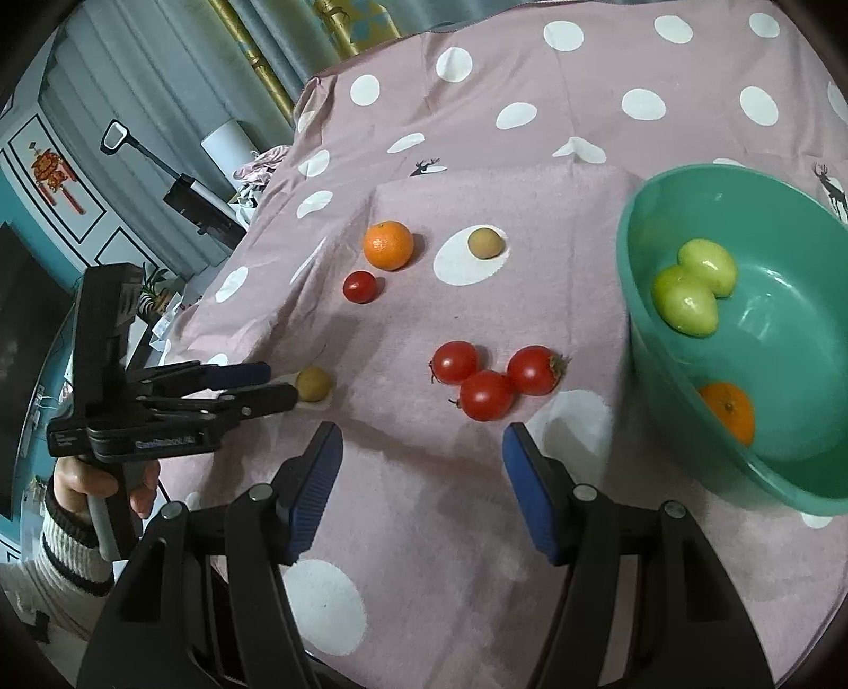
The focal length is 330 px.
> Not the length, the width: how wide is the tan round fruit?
It measures about 2.7 centimetres.
